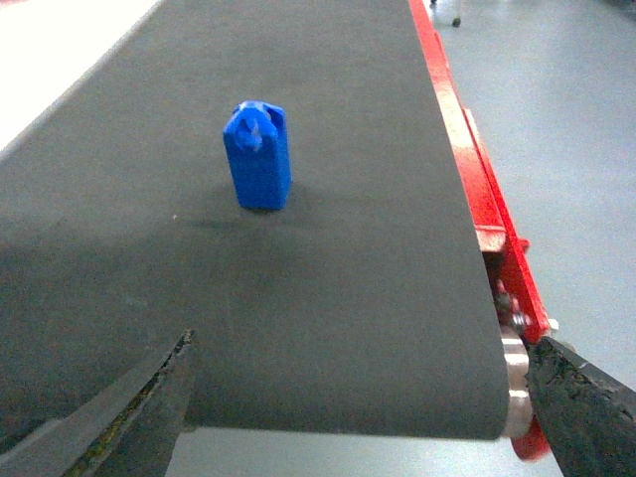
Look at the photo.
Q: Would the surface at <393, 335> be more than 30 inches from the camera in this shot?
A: no
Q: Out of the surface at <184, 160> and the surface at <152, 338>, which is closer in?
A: the surface at <152, 338>
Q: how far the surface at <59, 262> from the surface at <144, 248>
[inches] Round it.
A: 3 inches
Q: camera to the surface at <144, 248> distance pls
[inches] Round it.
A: 14 inches
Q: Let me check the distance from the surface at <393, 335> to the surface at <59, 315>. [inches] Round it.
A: 11 inches
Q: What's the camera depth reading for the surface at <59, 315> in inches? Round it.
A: 13 inches
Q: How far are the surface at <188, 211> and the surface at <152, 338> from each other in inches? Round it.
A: 5 inches
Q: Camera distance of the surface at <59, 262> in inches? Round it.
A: 14 inches
